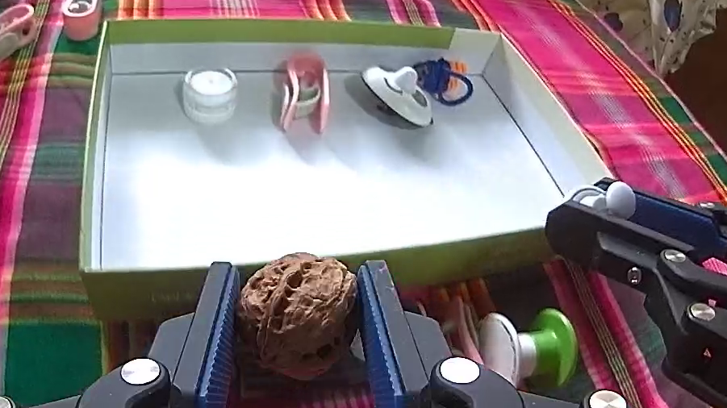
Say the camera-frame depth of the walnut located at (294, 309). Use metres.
Roughly 0.103 metres.
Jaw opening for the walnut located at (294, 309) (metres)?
Roughly 0.027 metres.
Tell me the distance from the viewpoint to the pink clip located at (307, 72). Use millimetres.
Roughly 261 millimetres.
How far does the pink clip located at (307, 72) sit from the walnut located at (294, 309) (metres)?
Roughly 0.175 metres.
